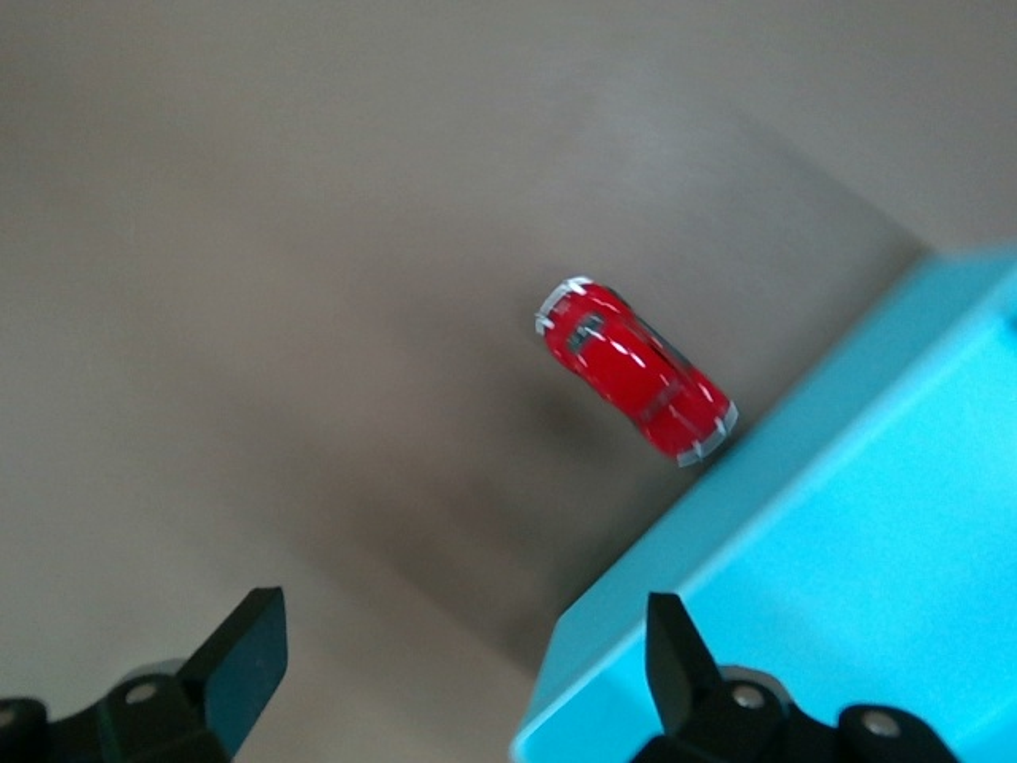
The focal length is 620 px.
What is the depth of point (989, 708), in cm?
35.1
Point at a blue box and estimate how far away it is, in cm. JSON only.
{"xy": [838, 557], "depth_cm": 34.7}
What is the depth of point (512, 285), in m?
0.34
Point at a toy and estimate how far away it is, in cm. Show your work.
Pixel: (591, 329)
Opposite edges: (551, 293), (715, 446)
Apparent size = sqrt((715 - 551)^2 + (446 - 293)^2) = 224 px
True size ≈ 11.8 cm
Distance from the camera = focal length * true size / apparent size = 620 * 11.8 / 224 = 32.7 cm
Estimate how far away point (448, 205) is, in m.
0.34
